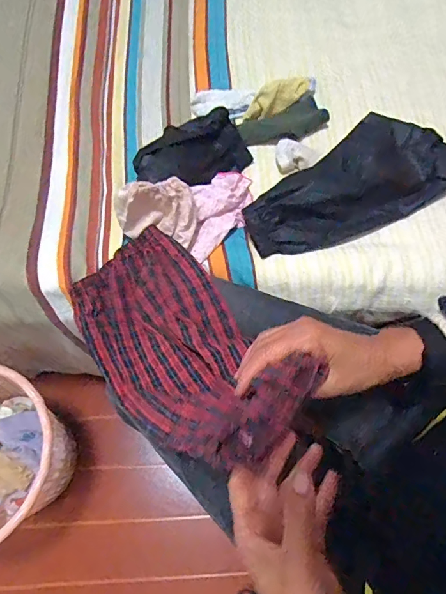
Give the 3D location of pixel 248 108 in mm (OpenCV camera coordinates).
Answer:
(39, -285, 637)

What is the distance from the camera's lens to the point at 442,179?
1.929 feet

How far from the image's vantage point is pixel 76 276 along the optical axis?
555mm

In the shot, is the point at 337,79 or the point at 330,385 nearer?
the point at 330,385

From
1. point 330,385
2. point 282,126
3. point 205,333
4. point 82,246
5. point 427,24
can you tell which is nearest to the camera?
point 330,385

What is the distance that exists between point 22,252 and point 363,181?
0.47 m

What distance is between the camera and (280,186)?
1.828 feet

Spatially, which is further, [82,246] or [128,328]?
[82,246]

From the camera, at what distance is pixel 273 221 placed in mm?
555

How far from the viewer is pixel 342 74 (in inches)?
27.16

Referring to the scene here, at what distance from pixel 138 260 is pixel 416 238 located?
0.38 metres

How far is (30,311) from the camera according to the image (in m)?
0.58

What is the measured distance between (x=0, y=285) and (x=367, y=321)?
1.664 ft

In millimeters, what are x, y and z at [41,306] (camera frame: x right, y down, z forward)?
(-247, 13, 573)

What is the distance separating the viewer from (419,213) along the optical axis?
589 millimetres

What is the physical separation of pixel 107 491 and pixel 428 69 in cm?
94.3

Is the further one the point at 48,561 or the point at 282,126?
the point at 48,561

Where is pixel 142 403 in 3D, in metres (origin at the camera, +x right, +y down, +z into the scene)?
(-0.077, 0.103, 0.406)

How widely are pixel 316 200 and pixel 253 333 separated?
215 millimetres

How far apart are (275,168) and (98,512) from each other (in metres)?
0.70

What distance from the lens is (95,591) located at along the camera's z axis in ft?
2.52

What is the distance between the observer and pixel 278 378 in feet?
1.05

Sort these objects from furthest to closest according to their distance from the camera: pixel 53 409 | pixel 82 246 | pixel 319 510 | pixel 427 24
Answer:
pixel 53 409
pixel 427 24
pixel 82 246
pixel 319 510
